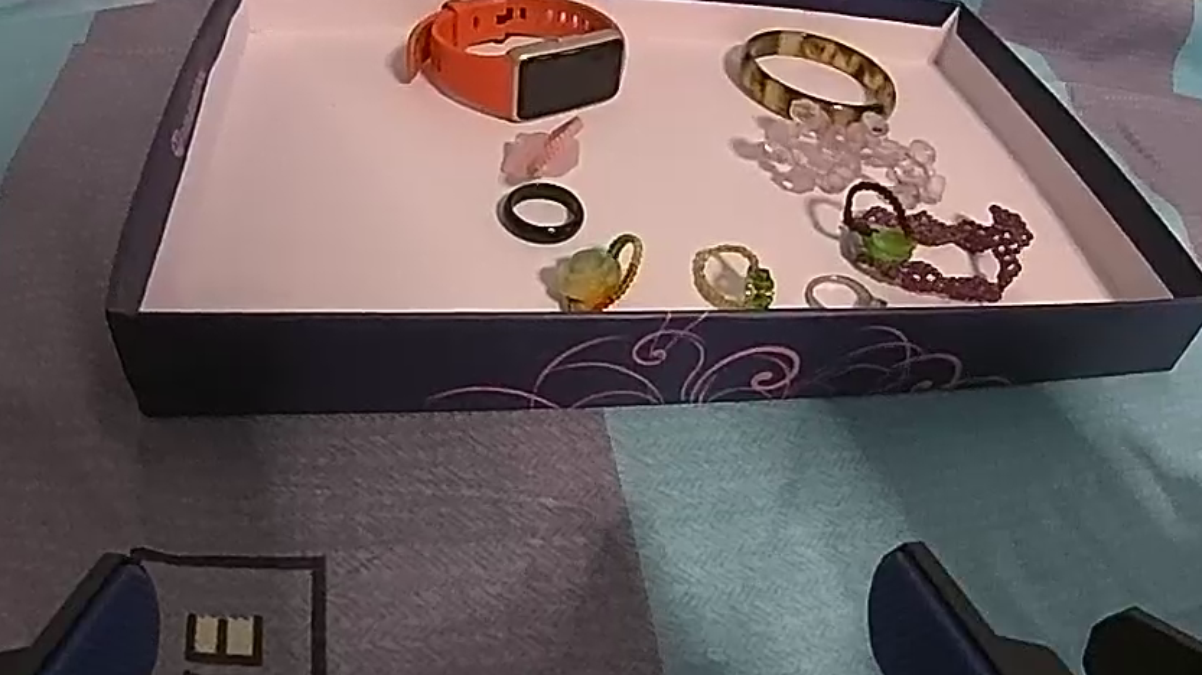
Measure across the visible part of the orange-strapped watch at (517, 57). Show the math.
Physical size ≈ 7.1 cm
Endpoints: (407, 57), (622, 57)
Size in pixels = 622 − 407 = 215 px
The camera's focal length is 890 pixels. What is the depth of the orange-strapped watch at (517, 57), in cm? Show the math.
Distance from the camera = focal length × physical size ÷ size in pixels = 890 × 7.1 ÷ 215 = 29.4 cm
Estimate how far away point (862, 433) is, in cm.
20.0
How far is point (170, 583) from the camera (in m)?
0.158
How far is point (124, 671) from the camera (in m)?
0.094
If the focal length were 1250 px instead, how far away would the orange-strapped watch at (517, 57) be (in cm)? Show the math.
Distance from the camera = focal length × physical size ÷ size in pixels = 1250 × 7.1 ÷ 215 = 41.3 cm
